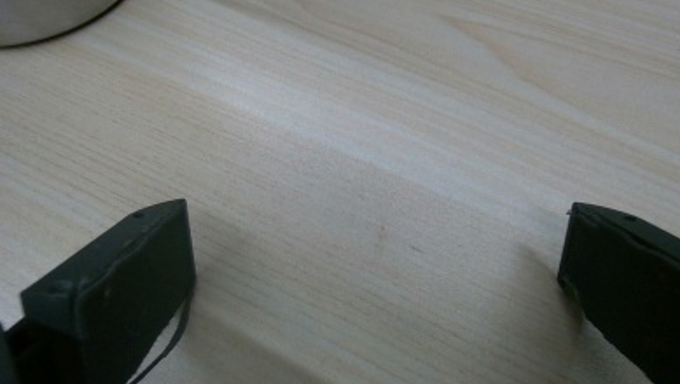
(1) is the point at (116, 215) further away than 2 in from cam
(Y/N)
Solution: Y.
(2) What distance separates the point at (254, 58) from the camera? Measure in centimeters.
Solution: About 13.2 cm.
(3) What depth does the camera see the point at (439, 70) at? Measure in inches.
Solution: About 5.1 in.
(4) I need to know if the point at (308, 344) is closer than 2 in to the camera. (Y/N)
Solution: N.
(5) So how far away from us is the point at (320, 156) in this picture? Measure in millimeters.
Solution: About 114 mm.
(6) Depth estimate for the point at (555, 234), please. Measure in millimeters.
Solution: About 103 mm.
